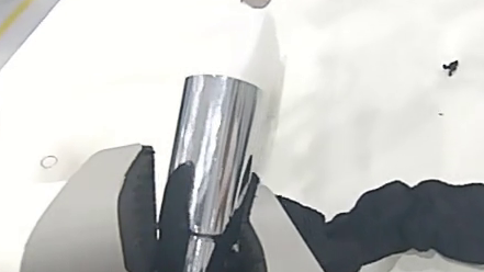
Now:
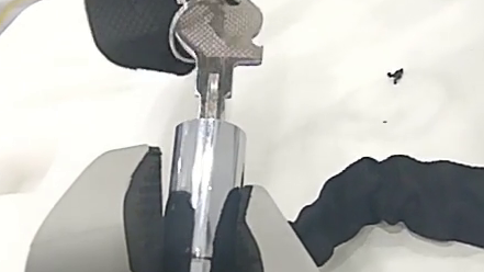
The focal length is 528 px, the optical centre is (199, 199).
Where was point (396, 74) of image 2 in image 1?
[451, 65]
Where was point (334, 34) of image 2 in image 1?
[382, 24]
